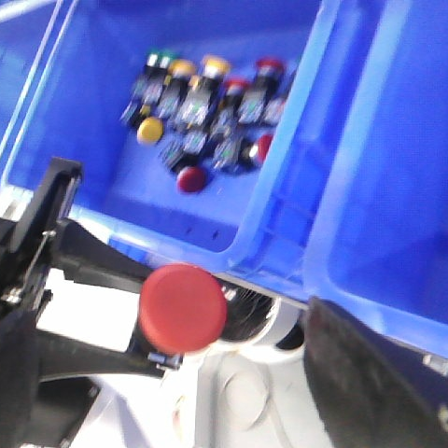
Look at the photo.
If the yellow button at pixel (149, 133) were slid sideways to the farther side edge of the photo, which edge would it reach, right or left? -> right
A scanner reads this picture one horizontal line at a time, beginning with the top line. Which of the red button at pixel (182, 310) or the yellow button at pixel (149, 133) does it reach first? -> the yellow button
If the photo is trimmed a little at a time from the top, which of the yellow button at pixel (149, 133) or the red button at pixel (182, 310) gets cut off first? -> the yellow button
